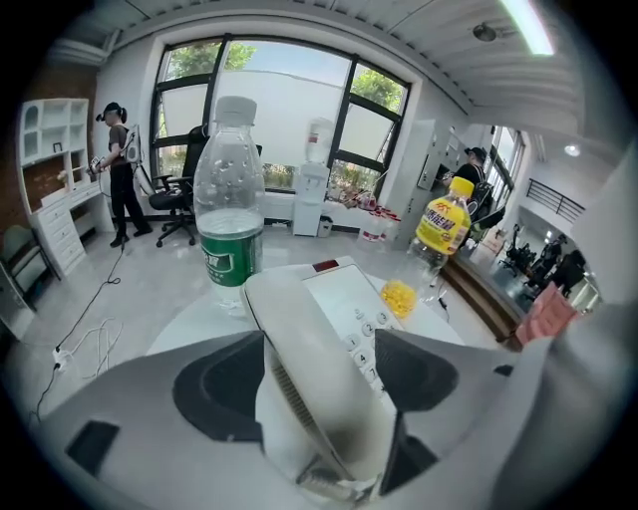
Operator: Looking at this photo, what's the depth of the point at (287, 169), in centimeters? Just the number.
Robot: 194.3
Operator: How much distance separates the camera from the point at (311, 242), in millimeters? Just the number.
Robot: 1809
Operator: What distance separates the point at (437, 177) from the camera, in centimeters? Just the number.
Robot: 158.8
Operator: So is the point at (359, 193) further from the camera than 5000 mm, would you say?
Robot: no
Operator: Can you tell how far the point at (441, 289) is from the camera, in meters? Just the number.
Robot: 1.548
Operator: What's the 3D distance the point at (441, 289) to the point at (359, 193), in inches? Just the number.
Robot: 69.6
